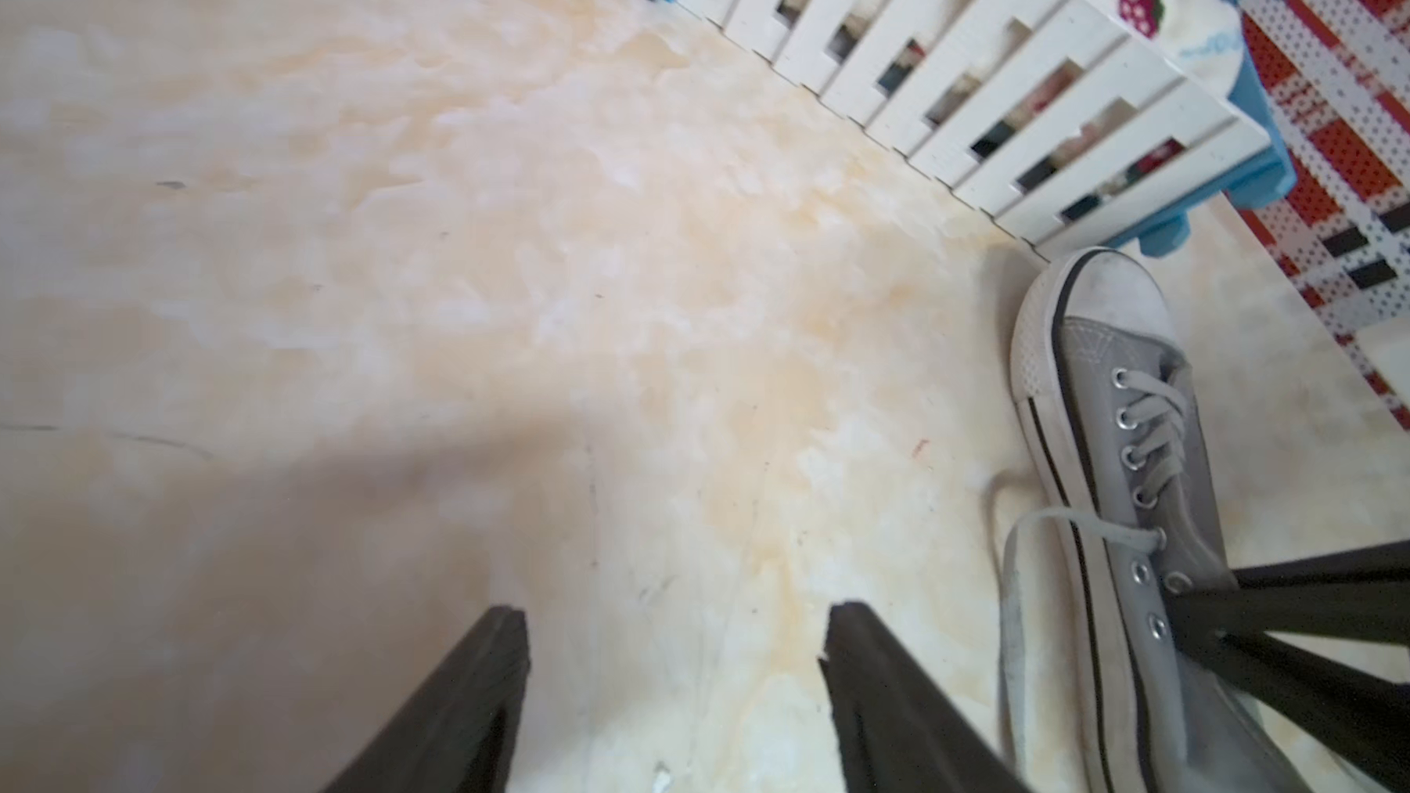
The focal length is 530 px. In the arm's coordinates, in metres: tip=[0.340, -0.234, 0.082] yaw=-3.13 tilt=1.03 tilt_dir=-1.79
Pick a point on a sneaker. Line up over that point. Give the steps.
Sneaker: at (1093, 368)
Where the gripper would land: (585, 644)
Gap right in the picture: about 0.216 m
Gap up in the picture: about 0.104 m
Picture right, in the arm's axes = (cos(yaw), sin(yaw)) = (cos(-3.13), sin(-3.13)) = (-1.000, -0.012)
Picture up, in the arm's axes = (-sin(yaw), cos(yaw)) = (0.012, -1.000)
Move = gap right * picture right + gap up * picture up = 0.216 * (-1.000, -0.012) + 0.104 * (0.012, -1.000) = (-0.215, -0.107) m
New position = tip + move = (0.340, -0.234) + (-0.215, -0.107) = (0.125, -0.341) m
Length of the move = sqrt((-0.215)^2 + (-0.107)^2) = 0.240 m
Lined up before the move (within 0.02 m)? 0.240 >= 0.02, so no
